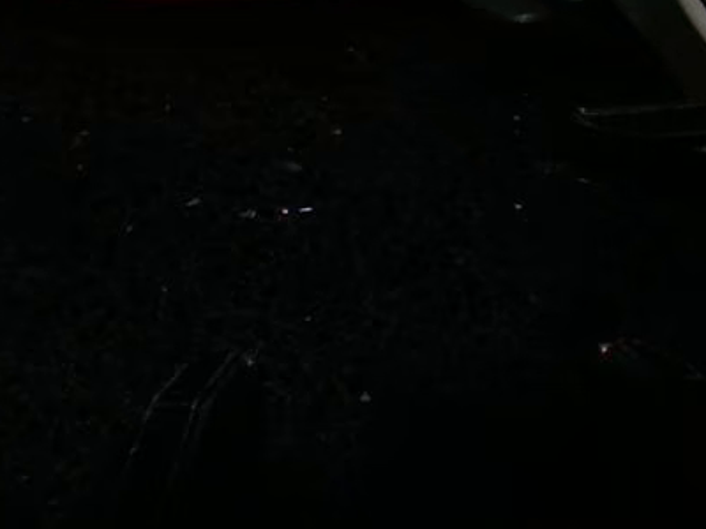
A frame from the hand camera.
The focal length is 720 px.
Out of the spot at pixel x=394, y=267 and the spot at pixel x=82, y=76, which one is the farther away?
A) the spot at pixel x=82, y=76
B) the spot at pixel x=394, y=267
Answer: A
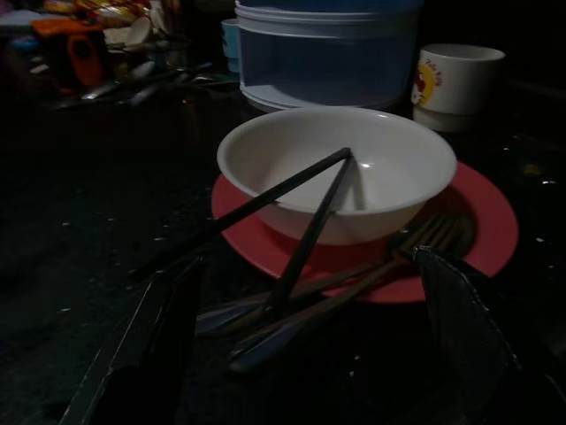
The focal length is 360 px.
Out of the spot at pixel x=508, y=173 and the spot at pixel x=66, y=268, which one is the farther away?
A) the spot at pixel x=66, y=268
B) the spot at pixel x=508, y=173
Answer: B
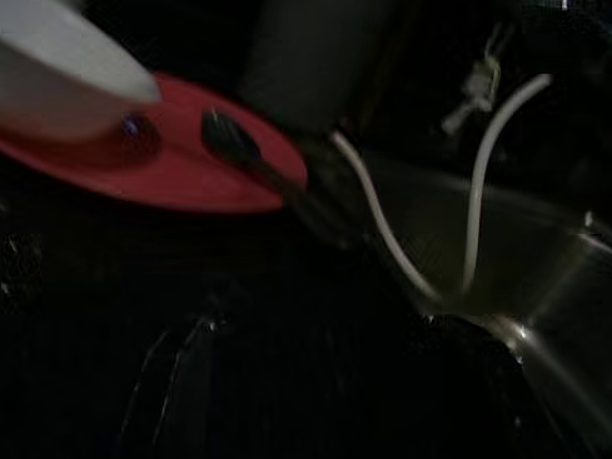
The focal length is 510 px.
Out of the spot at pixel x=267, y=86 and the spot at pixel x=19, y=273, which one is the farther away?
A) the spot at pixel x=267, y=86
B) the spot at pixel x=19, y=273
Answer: A
